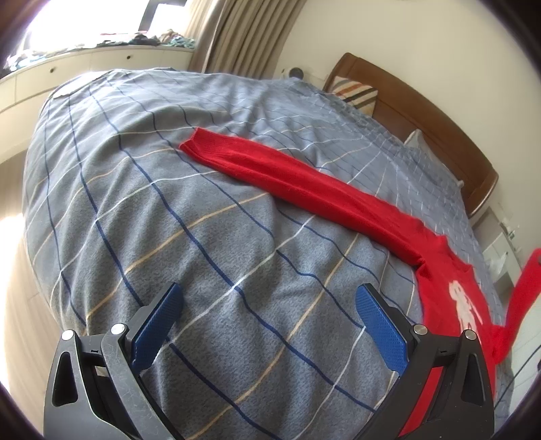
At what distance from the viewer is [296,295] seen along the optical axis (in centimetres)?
12.8

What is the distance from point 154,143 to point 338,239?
0.20 metres

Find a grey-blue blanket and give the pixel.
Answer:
(189, 236)

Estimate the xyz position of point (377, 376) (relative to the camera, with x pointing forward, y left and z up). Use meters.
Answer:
(0.104, -0.078, -0.108)

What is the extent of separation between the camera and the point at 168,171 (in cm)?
15.6

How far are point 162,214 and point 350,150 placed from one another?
1.433ft

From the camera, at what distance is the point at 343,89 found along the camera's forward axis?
1.34m

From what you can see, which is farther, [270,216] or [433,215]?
[433,215]

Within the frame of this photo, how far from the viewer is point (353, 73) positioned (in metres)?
1.32

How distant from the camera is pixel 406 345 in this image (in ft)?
0.18

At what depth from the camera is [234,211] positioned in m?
0.16

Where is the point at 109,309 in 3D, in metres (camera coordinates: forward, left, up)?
(0.084, 0.087, -0.047)

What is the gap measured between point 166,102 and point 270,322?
0.30 m

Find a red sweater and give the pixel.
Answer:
(446, 281)

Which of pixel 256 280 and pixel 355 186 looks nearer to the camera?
pixel 256 280

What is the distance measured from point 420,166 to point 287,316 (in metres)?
1.42

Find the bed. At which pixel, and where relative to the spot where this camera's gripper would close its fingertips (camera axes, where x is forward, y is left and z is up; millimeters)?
(210,271), offset (-15, 33, 8)

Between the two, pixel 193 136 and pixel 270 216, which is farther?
pixel 193 136

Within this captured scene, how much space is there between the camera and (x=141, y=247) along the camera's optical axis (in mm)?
108

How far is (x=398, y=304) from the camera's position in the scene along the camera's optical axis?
0.521 feet
